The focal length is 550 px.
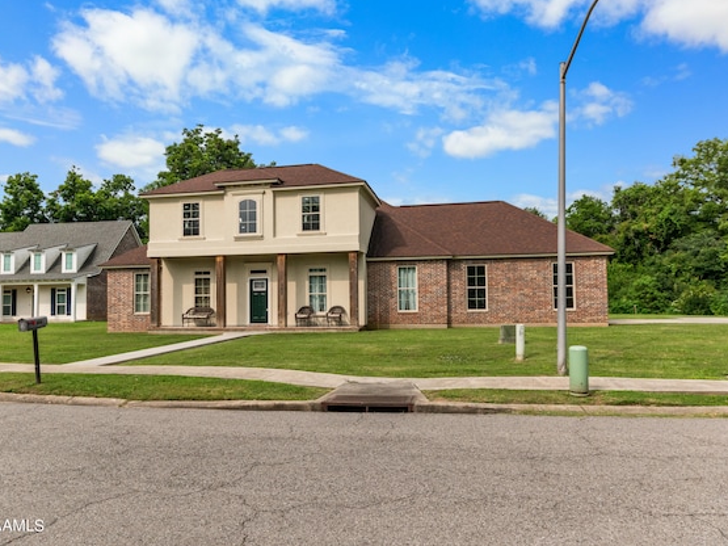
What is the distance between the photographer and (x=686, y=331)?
70.1ft

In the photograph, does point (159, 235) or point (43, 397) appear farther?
point (159, 235)

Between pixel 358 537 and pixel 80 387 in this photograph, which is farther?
pixel 80 387

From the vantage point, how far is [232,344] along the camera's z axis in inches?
730

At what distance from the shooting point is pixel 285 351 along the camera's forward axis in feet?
53.5

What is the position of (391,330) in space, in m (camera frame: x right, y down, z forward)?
(1.23, 2.57, 24.56)

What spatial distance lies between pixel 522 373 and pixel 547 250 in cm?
1448

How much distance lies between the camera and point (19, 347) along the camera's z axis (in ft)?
60.0

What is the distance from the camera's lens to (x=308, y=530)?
13.2 ft

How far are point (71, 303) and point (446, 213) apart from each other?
2776 centimetres

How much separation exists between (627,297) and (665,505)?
41167 mm

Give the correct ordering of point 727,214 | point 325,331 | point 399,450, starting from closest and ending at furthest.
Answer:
point 399,450, point 325,331, point 727,214

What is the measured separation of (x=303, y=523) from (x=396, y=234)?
23071 mm

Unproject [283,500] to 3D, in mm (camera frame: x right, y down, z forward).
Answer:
(-685, 1942, 4641)

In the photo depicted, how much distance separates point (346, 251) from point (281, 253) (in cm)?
300

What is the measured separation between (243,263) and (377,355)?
12681 mm

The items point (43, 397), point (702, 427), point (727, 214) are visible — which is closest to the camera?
point (702, 427)

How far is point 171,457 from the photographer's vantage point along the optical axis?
6003 millimetres

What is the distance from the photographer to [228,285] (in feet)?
85.5

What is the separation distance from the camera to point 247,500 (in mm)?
4631

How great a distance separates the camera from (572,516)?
4.34 meters

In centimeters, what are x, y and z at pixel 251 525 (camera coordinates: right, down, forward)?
(-85, 191, 410)

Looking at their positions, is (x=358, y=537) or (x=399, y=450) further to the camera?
(x=399, y=450)
